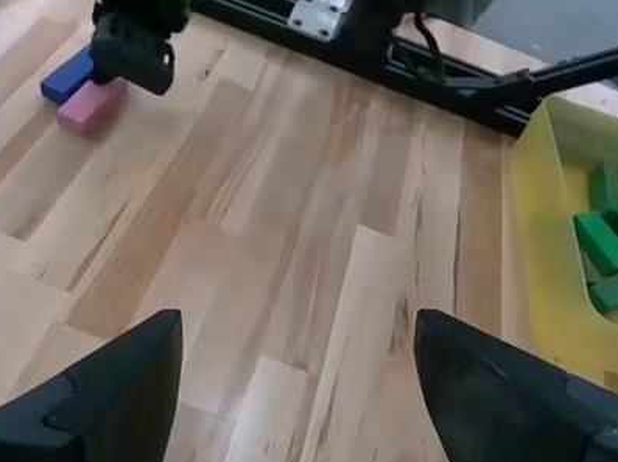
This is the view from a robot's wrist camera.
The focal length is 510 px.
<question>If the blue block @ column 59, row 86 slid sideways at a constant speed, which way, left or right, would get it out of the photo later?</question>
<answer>right</answer>
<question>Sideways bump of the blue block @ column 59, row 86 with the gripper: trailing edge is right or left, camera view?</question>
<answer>right</answer>
